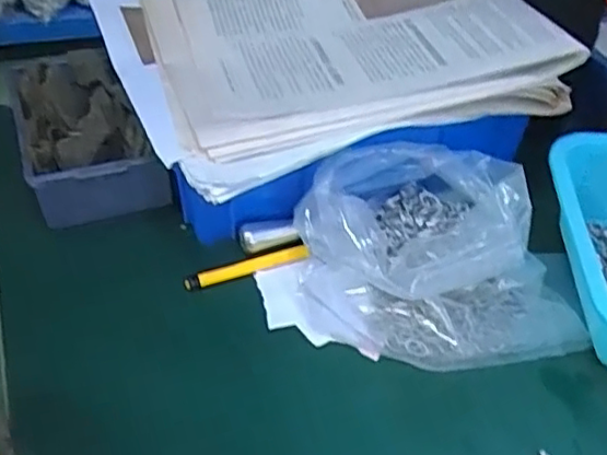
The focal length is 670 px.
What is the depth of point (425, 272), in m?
0.403
